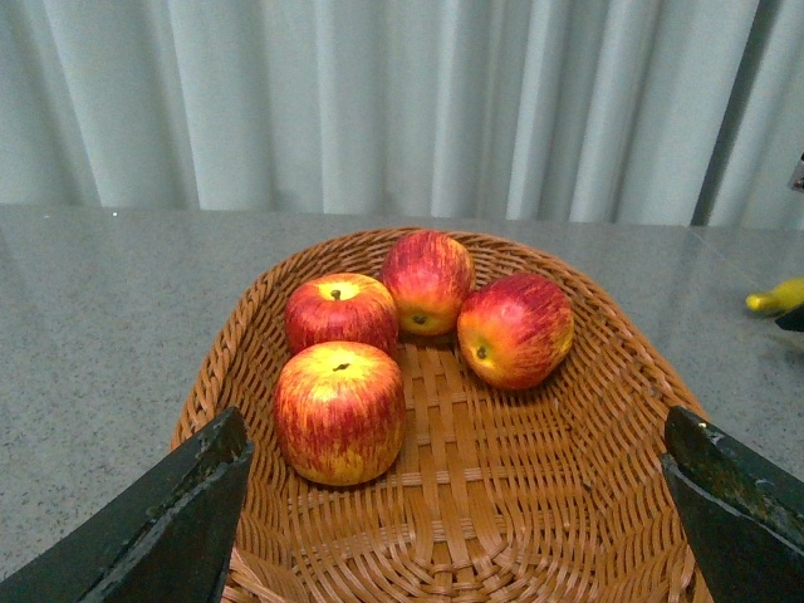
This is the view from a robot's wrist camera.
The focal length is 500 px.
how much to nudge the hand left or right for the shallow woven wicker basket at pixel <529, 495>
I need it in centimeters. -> right: 5.7 centimeters
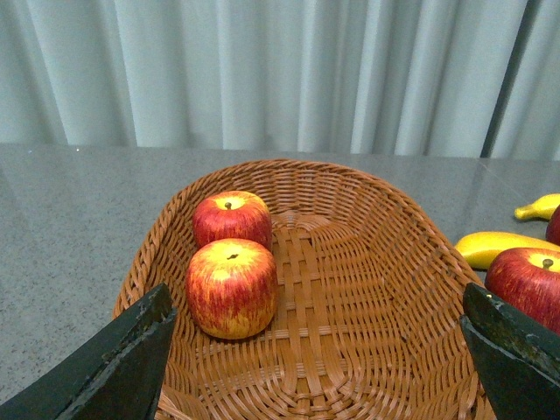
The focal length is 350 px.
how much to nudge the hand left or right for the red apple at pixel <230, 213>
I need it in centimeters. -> left: 5.1 centimeters
